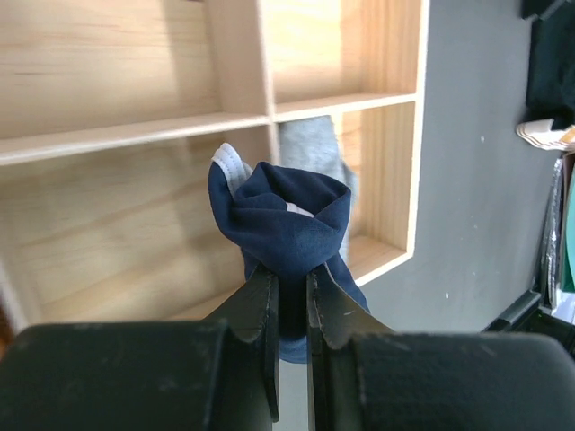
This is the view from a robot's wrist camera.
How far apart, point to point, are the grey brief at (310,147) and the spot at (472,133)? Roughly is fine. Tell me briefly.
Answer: Somewhere around 256 millimeters.
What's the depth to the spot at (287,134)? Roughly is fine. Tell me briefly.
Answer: About 171 millimeters.
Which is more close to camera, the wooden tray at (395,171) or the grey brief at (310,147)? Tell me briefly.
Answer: The grey brief is the nearer one.
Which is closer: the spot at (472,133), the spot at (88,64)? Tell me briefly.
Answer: That would be the spot at (88,64).
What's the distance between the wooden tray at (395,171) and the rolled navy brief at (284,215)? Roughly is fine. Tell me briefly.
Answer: Looks like 150 millimeters.
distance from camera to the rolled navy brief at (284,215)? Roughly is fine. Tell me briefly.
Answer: Estimated at 118 millimeters.
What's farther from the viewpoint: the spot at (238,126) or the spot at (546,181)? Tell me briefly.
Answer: The spot at (546,181) is deeper.
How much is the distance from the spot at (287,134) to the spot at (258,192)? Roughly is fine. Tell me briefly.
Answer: They're about 49 millimeters apart.
